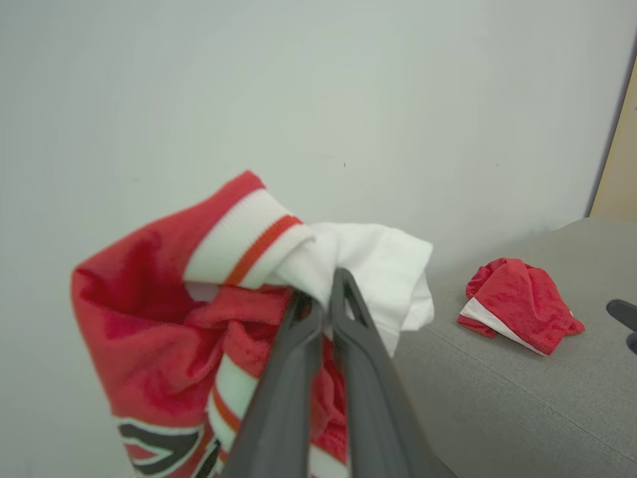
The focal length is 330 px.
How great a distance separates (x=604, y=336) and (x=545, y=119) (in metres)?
0.78

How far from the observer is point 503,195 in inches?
40.13

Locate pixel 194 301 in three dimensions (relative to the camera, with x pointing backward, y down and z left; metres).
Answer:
(-0.105, 0.020, 0.041)

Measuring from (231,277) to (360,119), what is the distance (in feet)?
1.98

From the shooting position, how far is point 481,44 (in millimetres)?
754

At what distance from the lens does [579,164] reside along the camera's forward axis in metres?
1.28

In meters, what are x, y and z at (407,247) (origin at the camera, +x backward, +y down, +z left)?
(-0.121, 0.003, -0.033)

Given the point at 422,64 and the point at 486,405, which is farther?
the point at 422,64

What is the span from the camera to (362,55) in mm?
596

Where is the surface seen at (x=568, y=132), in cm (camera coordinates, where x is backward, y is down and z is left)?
(-114.4, -38.0, -89.1)

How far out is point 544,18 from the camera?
861mm

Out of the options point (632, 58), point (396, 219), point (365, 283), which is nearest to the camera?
point (365, 283)

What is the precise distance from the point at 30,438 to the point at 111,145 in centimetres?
46.7

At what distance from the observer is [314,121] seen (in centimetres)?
58.2

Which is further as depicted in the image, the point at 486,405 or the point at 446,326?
the point at 446,326

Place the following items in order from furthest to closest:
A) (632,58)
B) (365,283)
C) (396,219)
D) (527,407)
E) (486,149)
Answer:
(632,58)
(486,149)
(396,219)
(527,407)
(365,283)

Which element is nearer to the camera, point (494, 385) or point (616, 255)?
point (494, 385)

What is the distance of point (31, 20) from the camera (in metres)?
0.35

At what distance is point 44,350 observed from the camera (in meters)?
0.44

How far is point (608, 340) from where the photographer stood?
1.667 ft

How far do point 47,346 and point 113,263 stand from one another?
1.645 feet

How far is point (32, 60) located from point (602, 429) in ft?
2.73

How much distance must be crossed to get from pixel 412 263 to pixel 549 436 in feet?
1.62
